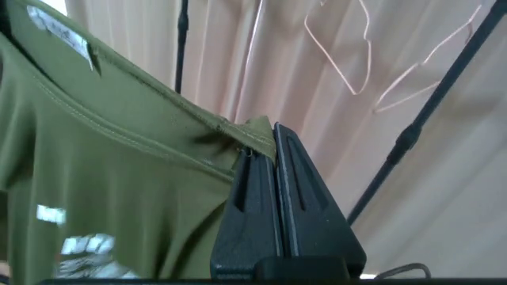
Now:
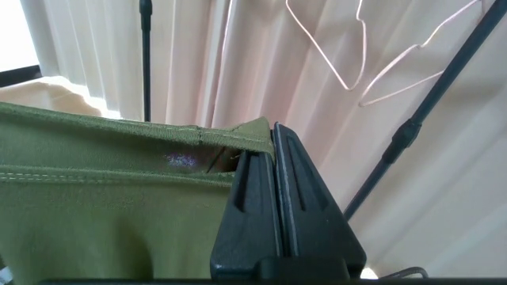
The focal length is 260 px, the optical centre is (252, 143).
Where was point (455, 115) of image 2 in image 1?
[459, 127]
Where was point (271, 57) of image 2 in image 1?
[290, 70]
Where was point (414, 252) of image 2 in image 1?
[423, 260]
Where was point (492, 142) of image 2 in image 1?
[494, 152]
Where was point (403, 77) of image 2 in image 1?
[410, 91]
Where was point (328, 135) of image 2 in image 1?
[340, 143]
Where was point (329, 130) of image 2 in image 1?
[342, 138]
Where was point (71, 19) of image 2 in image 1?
[113, 34]
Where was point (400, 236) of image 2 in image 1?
[408, 243]
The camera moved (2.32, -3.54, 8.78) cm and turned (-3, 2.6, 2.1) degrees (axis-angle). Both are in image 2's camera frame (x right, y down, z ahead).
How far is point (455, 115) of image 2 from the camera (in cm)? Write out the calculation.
Match in image 1: (459, 127)
Lens distortion: small
Corrected for the turn = (459, 127) rotated by (3, -2.6, -2.1) degrees = (440, 107)
Disparity in x = 440 - 455 = -15 px
Pixels from centre = 440 - 252 = 188 px
Depth = (focal length × move right - pixels from centre × move ahead) / disparity = (260 × 2.32 - 188 × 8.78) / (-15) = (603.2 - 1650.64) / (-15) = -1047.44 / (-15) = 69.8 cm
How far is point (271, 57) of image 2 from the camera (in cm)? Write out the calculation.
Match in image 1: (290, 70)
Lens distortion: small
Corrected for the turn = (290, 70) rotated by (3, -2.6, -2.1) degrees = (276, 54)
Disparity in x = 276 - 271 = 5 px, too small to triangulate
Depth ≈ 79.5 cm
